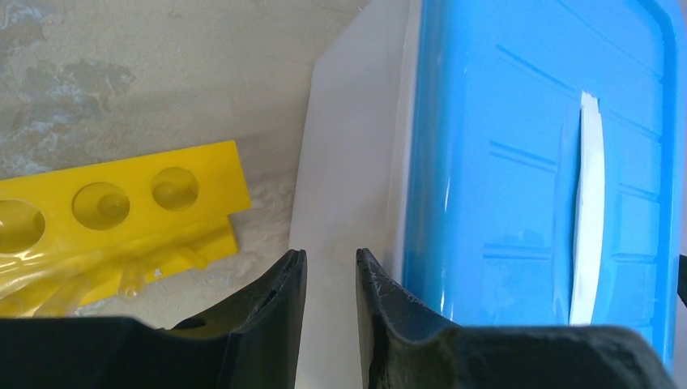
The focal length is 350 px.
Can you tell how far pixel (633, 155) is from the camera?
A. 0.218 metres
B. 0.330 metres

A

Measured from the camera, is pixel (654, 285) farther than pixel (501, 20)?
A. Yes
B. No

A

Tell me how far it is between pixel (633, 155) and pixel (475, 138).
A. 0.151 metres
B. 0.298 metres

A

